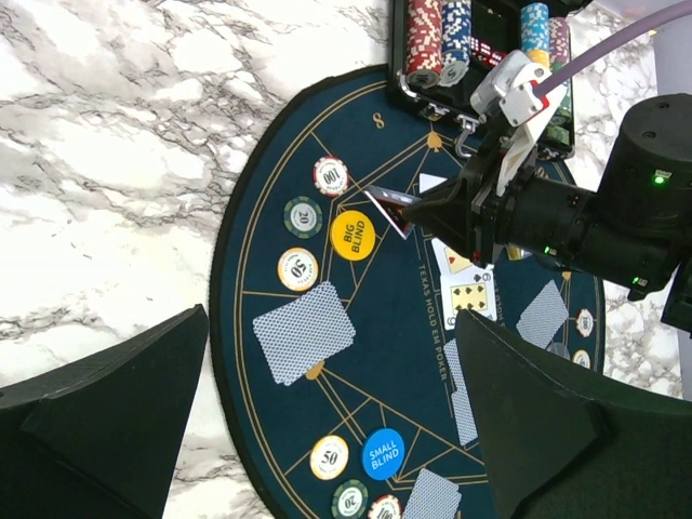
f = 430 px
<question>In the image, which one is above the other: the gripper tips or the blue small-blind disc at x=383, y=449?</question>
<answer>The gripper tips appear above the blue small-blind disc at x=383, y=449 in the image.</answer>
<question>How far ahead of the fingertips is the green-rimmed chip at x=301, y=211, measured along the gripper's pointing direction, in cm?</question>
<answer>The green-rimmed chip at x=301, y=211 is 21.5 cm ahead.</answer>
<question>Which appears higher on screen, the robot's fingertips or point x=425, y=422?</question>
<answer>The robot's fingertips are higher in the picture.</answer>
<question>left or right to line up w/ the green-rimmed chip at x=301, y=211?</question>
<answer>Easy: left.</answer>
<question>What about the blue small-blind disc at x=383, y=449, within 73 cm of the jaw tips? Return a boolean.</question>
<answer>True</answer>
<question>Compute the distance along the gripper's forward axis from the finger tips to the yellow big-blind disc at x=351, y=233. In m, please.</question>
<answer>Approx. 0.216 m.</answer>
